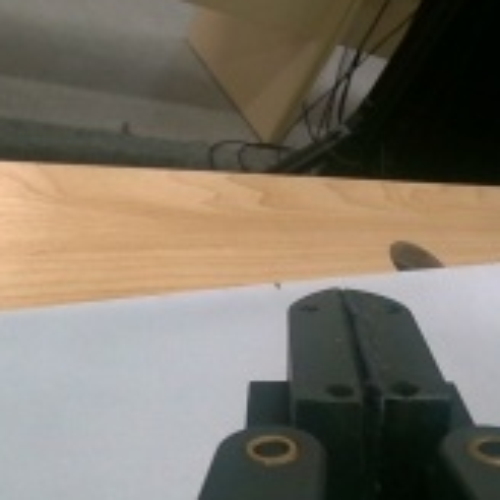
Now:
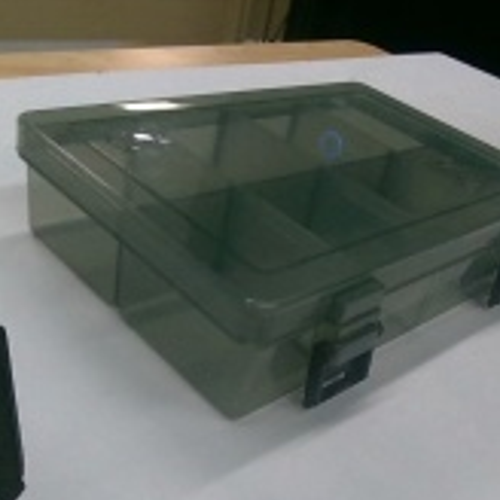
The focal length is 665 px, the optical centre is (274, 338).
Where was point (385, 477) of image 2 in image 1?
out of view
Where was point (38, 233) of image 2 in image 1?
out of view
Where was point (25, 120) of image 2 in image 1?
out of view
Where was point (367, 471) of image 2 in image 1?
out of view
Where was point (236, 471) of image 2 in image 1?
out of view
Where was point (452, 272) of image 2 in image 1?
out of view
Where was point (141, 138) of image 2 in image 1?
out of view
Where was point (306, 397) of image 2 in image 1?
out of view
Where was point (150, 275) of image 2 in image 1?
out of view
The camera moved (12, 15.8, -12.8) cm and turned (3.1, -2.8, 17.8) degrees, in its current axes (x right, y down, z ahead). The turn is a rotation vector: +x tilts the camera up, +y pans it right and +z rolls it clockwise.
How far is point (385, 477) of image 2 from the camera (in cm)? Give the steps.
Same point in image 1: out of view, so can't triangulate
Estimated depth ≈ 19.9 cm
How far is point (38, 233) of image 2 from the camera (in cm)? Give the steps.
Same point in image 1: out of view, so can't triangulate
Estimated depth ≈ 25.4 cm
